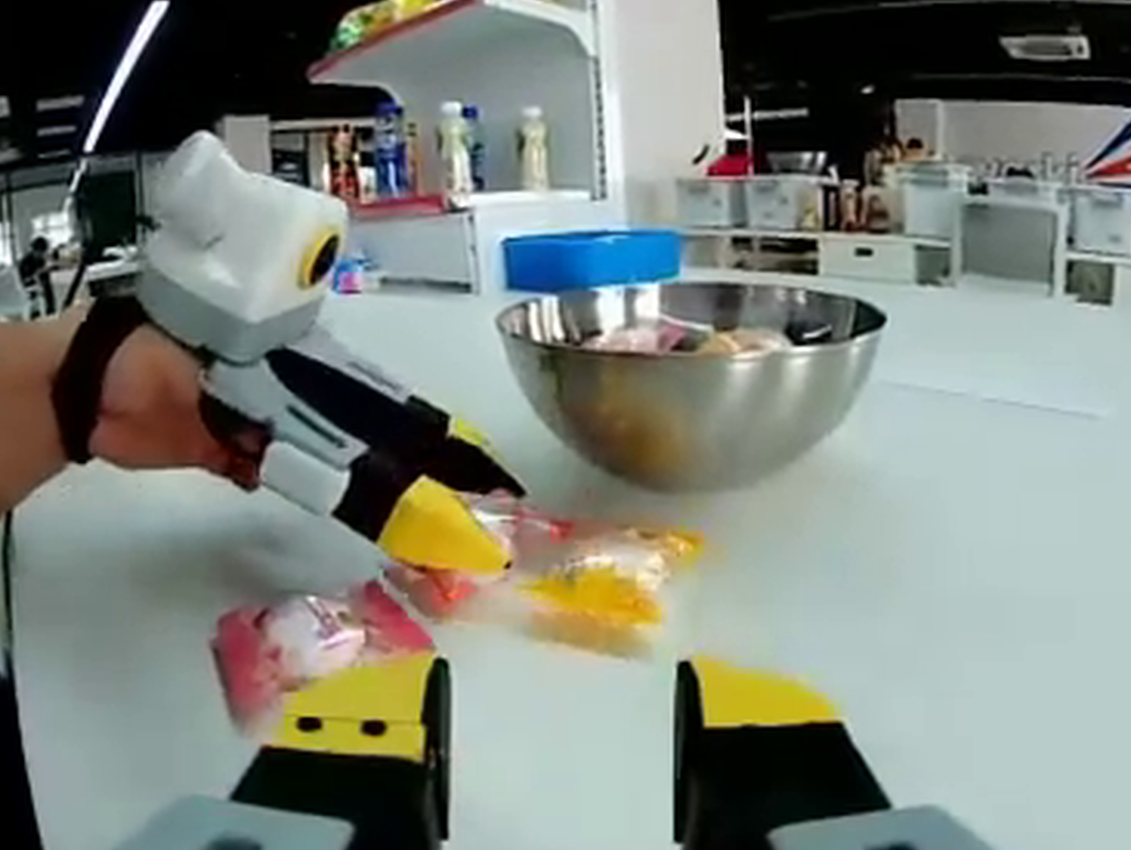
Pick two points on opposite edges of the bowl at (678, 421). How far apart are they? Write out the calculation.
Real size ≈ 15.6 cm
Edge pixels: (520, 386), (863, 386)
Size in the image = 863 - 520 = 343 px
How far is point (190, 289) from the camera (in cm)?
21.6
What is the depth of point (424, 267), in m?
1.182
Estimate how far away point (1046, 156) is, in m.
5.648
